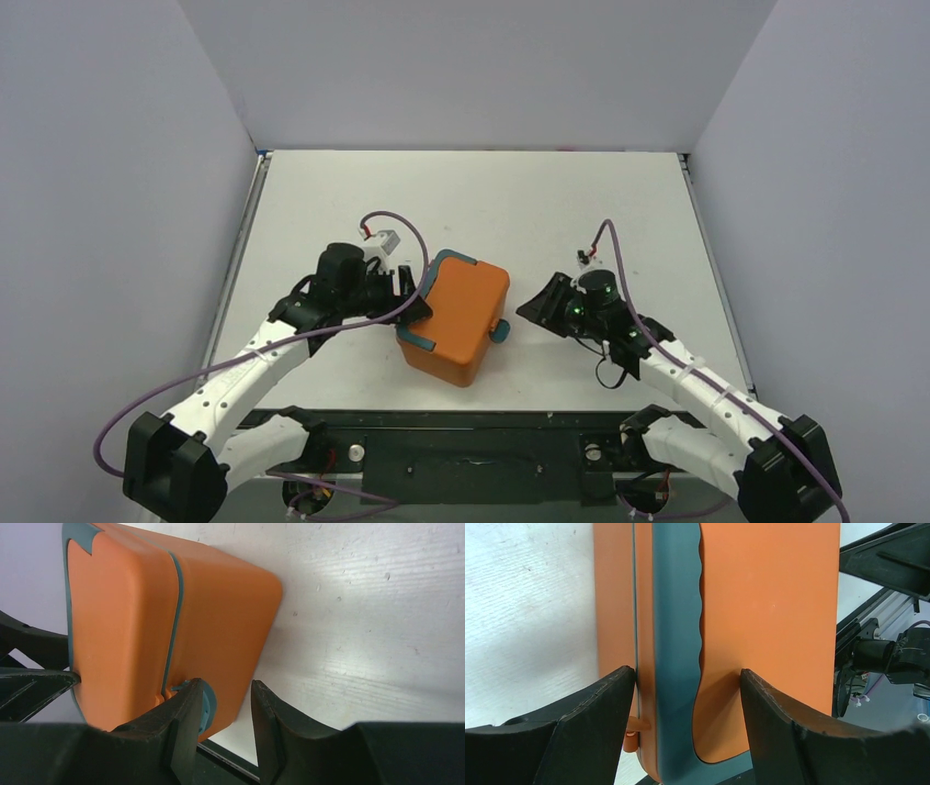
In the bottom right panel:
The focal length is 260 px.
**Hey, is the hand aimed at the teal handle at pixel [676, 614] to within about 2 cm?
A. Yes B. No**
B.

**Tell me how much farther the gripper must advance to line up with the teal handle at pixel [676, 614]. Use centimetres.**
0.7 cm

